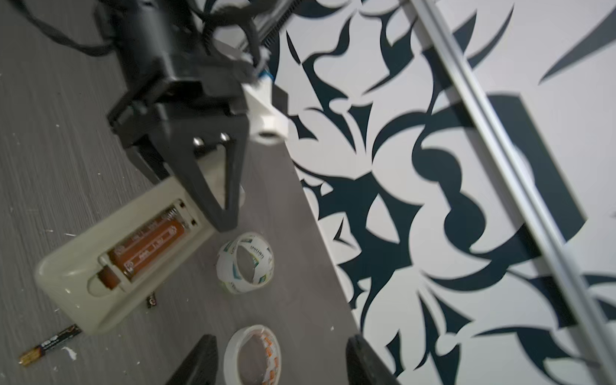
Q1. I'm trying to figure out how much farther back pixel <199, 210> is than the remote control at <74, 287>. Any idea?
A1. 57 millimeters

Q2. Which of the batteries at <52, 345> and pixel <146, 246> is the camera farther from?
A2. the batteries at <52, 345>

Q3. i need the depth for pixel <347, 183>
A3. 666 millimeters

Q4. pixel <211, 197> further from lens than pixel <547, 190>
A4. no

